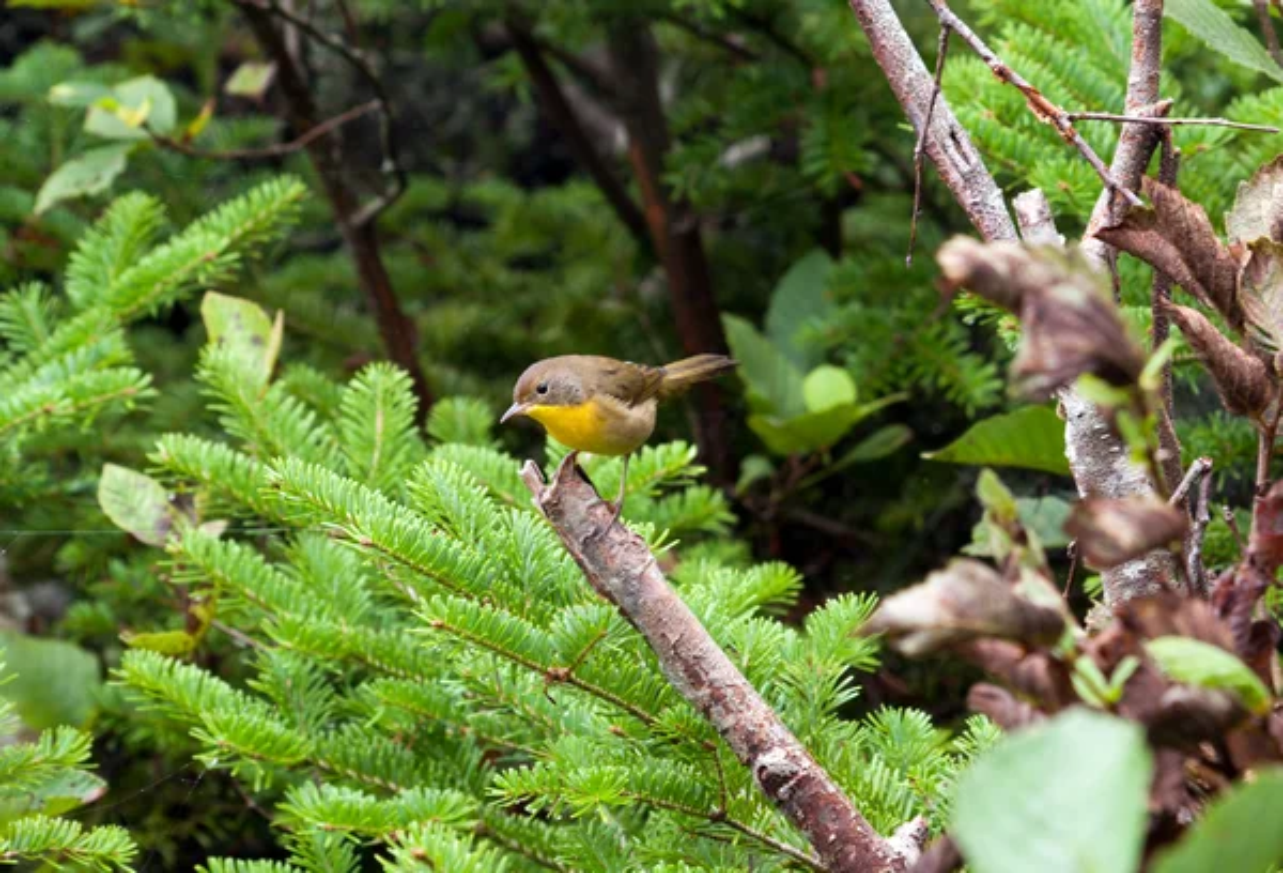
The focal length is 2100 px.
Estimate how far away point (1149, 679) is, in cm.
59.4
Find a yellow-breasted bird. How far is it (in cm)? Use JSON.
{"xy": [606, 401], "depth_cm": 104.2}
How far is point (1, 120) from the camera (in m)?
1.398
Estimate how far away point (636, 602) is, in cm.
71.8
